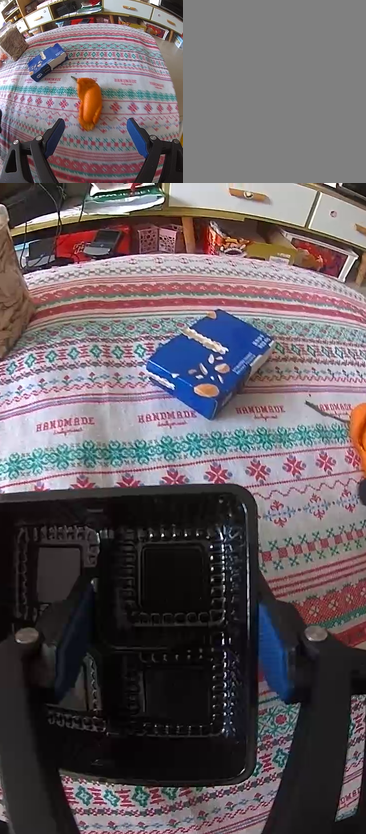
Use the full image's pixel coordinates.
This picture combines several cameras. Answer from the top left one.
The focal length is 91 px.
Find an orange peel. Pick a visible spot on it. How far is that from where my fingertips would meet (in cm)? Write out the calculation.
Where the fingertips would meet: at (97, 120), depth ≈ 12.9 cm
Orange peel: at (90, 100), depth ≈ 12.4 cm
Forward = object depth − fingertip depth = 12.4 − 12.9 = -0.5 cm
Right of the fingertips ≈ -0.9 cm
Down from the fingertips ≈ -2.9 cm
Total distance = √(forward² + right² + down²) = √((-0.5)² + (-0.9)² + (-2.9)²) = 3.1 cm
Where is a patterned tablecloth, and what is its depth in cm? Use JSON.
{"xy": [125, 65], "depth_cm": 16.5}
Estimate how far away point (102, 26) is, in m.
0.23
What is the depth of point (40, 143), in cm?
6.2
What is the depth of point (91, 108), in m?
0.12
